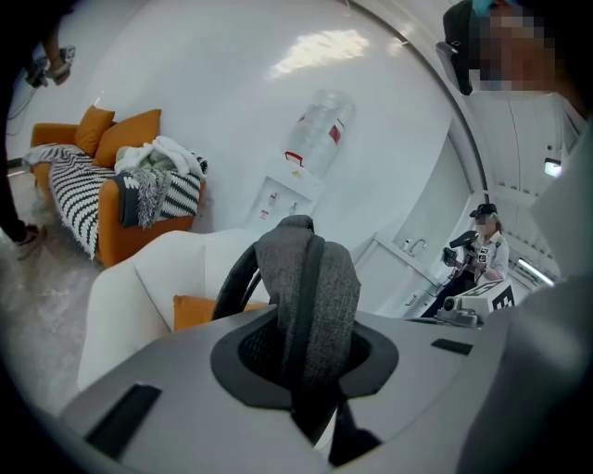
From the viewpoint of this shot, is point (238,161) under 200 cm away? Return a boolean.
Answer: true
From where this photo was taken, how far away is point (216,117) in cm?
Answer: 64.5 cm
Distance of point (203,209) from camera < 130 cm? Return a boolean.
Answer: true
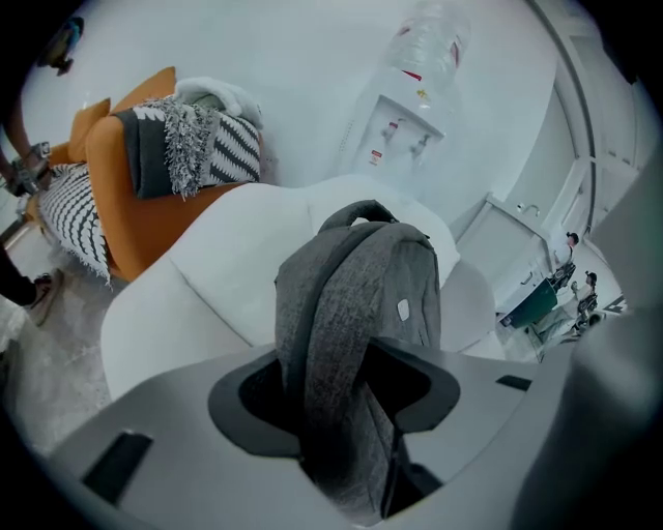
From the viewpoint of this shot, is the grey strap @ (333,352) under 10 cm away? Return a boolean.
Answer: true
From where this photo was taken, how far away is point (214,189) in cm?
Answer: 30.7 cm
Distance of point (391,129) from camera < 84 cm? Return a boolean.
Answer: true
